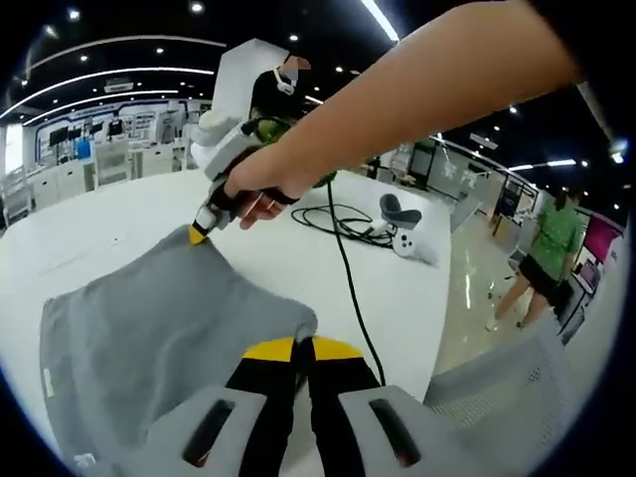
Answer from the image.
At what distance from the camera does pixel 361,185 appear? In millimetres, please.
1277 mm, roughly.

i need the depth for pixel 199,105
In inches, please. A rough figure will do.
Somewhere near 165 in.

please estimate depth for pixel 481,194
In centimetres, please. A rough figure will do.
Approximately 479 cm.

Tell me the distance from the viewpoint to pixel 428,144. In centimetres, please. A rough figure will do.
Maybe 556 cm.

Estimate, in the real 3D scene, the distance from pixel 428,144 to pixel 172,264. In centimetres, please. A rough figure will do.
Roughly 739 cm in a straight line.

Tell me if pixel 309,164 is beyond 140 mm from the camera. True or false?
True.

